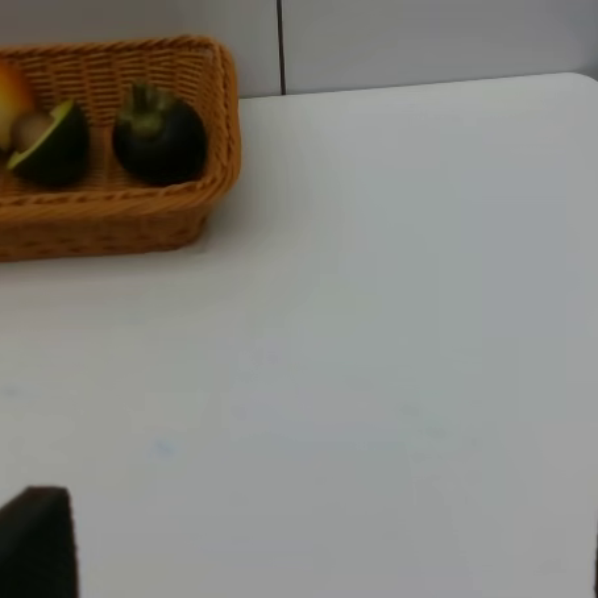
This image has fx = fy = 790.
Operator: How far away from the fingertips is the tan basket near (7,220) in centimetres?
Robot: 41.2
